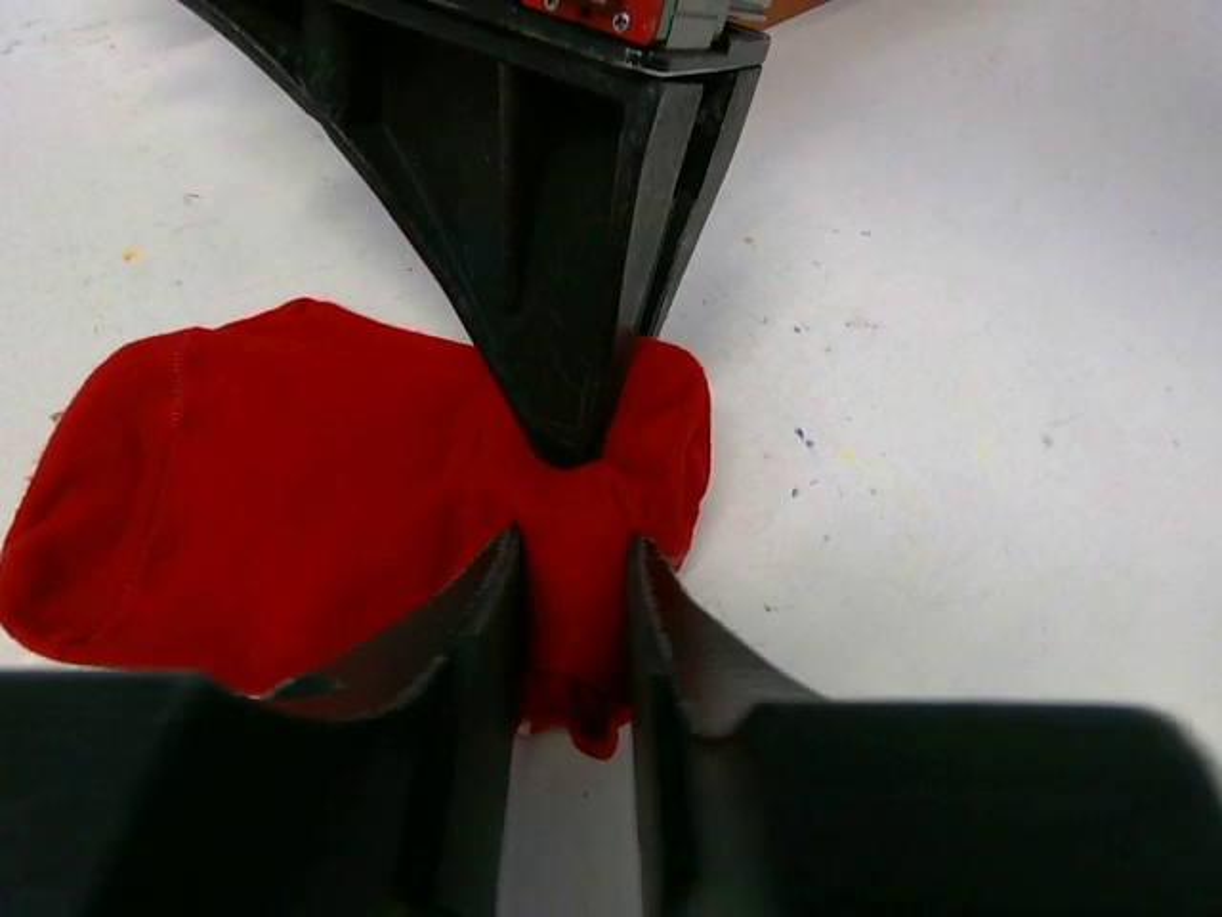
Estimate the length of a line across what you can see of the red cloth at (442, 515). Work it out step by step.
Actual size: about 12.8 cm
Edges: (49, 446), (681, 558)
Apparent size = sqrt((681 - 49)^2 + (558 - 446)^2) = 642 px
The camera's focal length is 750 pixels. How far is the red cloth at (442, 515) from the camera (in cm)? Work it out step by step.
Distance = focal length * actual size / apparent size = 750 * 12.8 / 642 = 15.0 cm
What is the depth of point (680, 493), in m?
0.153
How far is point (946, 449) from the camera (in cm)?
20.3
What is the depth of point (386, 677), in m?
0.078
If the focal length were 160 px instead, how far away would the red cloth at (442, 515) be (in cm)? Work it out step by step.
Distance = focal length * actual size / apparent size = 160 * 12.8 / 642 = 3.2 cm
